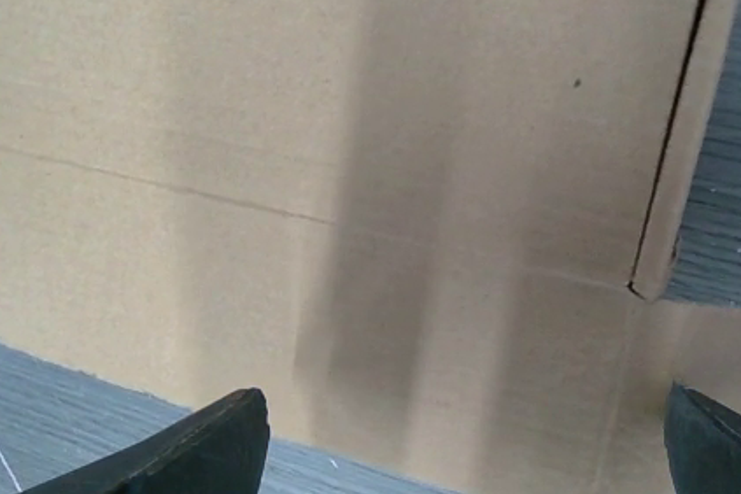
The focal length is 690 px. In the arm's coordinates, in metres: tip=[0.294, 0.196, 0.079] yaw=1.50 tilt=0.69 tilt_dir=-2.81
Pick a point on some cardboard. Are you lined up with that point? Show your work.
Cardboard: at (316, 146)
Where the gripper would land if lowered straight down: (465, 391)
Offset right in the picture ≈ -0.033 m
Offset up in the picture ≈ 0.054 m
Picture right, in the arm's axes = (cos(yaw), sin(yaw)) = (cos(1.50), sin(1.50)) = (0.071, 0.997)
Picture up, in the arm's axes = (-sin(yaw), cos(yaw)) = (-0.997, 0.071)
Move = offset right × picture right + offset up × picture up = -0.033 × (0.071, 0.997) + 0.054 × (-0.997, 0.071) = (-0.056, -0.029) m
New position = tip + move = (0.294, 0.196) + (-0.056, -0.029) = (0.238, 0.167) m
Distance to move = √((-0.056)² + (-0.029)²) = 0.063 m
Lined up (within 0.02 m)? 0.063 ≥ 0.02, so no
